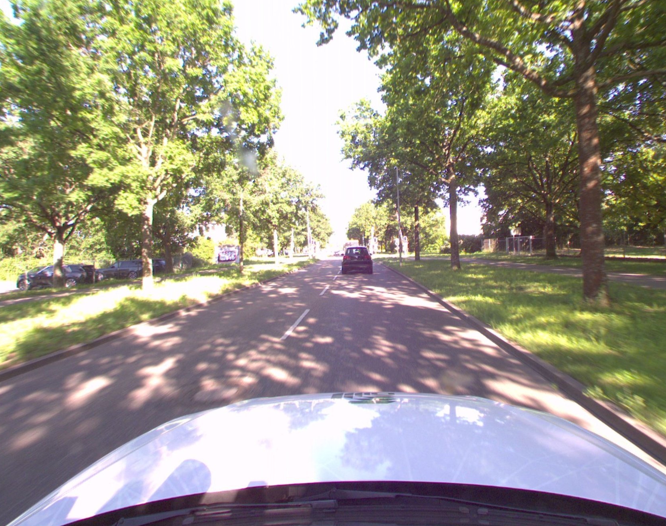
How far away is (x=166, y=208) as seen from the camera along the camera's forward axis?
56.5 ft

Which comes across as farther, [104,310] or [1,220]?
[1,220]

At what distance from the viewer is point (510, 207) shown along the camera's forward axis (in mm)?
31869

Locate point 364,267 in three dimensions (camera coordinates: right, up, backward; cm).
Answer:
(190, -24, -2212)

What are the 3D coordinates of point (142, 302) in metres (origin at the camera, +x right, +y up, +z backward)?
(-5.49, -1.12, -11.79)

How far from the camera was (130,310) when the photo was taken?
10251 millimetres

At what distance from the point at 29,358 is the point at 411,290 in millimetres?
10230

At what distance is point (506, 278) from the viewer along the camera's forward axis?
14134 millimetres

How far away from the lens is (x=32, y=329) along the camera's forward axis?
7.93 metres

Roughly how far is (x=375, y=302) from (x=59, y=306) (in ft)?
29.7

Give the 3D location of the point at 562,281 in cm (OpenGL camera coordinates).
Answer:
(731, -58, -1190)

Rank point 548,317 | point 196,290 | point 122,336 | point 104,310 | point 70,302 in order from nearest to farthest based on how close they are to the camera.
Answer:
point 548,317
point 122,336
point 104,310
point 70,302
point 196,290

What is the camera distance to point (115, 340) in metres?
7.84

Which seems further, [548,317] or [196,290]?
[196,290]

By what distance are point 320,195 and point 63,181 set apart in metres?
25.3

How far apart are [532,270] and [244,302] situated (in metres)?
12.1

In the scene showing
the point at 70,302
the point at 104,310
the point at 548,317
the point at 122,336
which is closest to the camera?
the point at 548,317

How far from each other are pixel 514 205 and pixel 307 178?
63.1 feet

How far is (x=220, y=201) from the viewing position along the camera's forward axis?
84.0ft

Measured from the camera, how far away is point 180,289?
15622 mm

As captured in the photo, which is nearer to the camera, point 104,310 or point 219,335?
point 219,335

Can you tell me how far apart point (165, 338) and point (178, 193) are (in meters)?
10.9

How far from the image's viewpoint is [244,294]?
14869 millimetres
